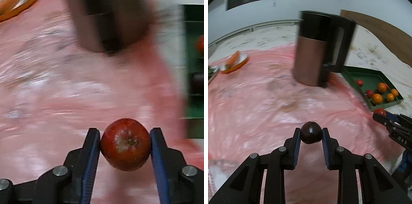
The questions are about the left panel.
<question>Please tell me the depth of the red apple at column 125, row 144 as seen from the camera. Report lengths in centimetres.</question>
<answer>That's 10.0 cm.</answer>
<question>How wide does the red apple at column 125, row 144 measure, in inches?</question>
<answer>About 1.1 in across.</answer>
